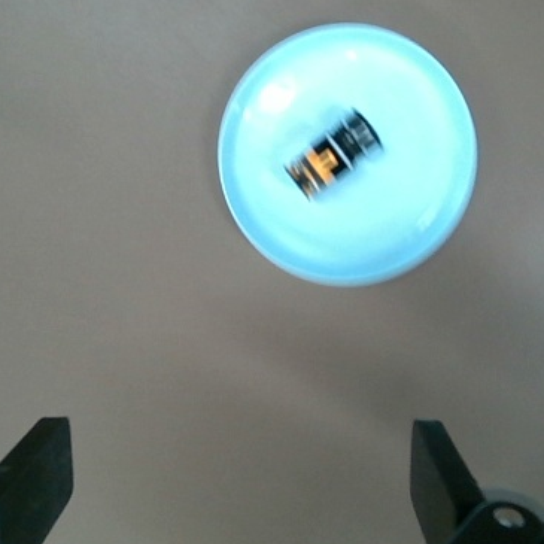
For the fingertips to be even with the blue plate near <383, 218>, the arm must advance 0.280 m.
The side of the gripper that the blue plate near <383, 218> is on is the right.
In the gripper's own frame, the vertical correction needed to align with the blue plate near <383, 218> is 0.049 m up.
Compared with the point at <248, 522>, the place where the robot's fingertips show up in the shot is higher.
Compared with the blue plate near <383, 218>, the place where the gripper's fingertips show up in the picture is lower.
